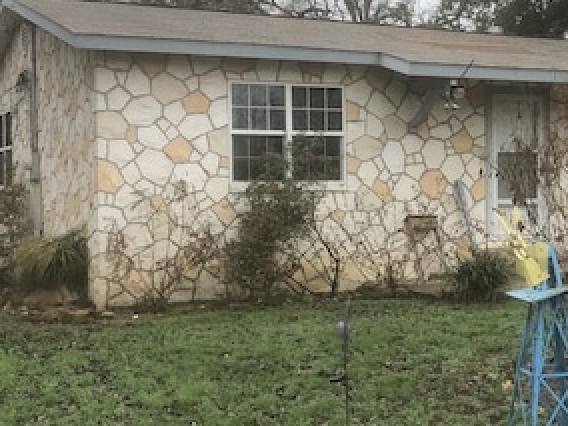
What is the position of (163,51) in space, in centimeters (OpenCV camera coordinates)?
(-133, -181, 1006)

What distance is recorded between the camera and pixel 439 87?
11.2 metres

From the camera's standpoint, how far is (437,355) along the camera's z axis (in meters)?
7.16

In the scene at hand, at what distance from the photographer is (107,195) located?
10.2 meters

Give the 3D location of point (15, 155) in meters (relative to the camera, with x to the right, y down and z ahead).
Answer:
(-4.28, -0.94, 14.82)

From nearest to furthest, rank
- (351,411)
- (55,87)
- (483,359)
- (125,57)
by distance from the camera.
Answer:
(351,411), (483,359), (125,57), (55,87)

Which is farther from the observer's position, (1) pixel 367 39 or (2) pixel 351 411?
(1) pixel 367 39

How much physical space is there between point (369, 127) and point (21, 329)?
4796 millimetres

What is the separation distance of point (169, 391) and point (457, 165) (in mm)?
6469

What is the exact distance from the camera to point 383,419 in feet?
18.1

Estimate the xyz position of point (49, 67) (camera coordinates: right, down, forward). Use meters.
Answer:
(-3.20, -2.02, 12.64)

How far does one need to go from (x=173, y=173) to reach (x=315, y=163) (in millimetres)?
1728

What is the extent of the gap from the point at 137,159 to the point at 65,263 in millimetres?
1476

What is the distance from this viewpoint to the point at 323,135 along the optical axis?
11.1 metres

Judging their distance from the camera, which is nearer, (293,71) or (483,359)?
(483,359)

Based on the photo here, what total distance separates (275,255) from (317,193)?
0.99 metres

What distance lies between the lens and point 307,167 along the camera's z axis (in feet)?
35.3

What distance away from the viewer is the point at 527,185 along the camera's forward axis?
10697 mm

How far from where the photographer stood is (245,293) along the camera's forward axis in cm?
1045

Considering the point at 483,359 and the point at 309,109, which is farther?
the point at 309,109

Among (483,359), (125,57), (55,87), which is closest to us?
(483,359)

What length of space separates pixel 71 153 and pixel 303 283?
340 cm

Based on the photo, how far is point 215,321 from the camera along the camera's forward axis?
917 cm
